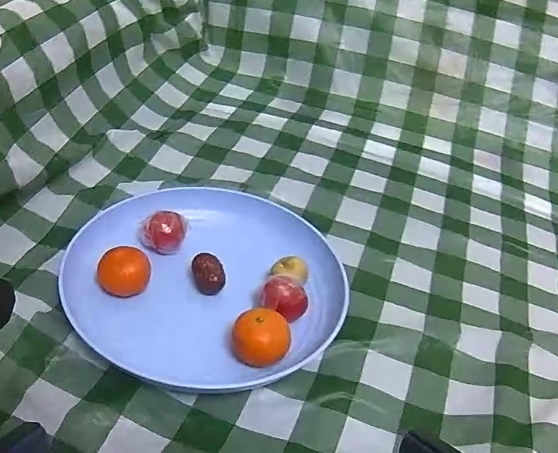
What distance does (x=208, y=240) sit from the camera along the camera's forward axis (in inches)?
16.58

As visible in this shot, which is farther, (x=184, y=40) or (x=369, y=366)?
(x=184, y=40)

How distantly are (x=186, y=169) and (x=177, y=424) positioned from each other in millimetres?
277

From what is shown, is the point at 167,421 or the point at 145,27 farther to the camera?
the point at 145,27

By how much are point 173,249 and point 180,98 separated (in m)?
0.264

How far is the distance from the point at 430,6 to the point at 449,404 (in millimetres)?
449

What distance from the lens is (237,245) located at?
0.418m

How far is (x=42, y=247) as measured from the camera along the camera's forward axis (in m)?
0.412

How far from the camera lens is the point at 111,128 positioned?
533 millimetres

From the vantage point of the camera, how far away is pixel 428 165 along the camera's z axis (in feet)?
1.827

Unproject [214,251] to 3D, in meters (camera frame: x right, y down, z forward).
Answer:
(-0.050, 0.019, 0.415)

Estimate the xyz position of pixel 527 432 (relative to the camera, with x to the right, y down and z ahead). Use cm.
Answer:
(16.6, 12.8, 30.6)

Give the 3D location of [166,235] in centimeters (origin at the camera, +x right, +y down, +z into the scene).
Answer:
(-8.4, 0.6, 39.6)

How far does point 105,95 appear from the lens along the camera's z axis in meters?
0.528

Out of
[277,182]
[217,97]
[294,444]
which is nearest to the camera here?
[294,444]

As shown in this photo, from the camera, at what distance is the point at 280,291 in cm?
35.2

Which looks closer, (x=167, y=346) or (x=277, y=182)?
(x=167, y=346)

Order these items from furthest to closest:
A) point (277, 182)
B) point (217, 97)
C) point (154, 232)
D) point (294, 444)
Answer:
point (217, 97)
point (277, 182)
point (154, 232)
point (294, 444)

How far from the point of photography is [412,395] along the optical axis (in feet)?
1.075

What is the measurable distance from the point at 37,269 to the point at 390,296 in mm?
269

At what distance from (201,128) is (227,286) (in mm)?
237

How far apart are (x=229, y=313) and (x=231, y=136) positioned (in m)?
0.245

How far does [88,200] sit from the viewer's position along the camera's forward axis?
46.5 centimetres
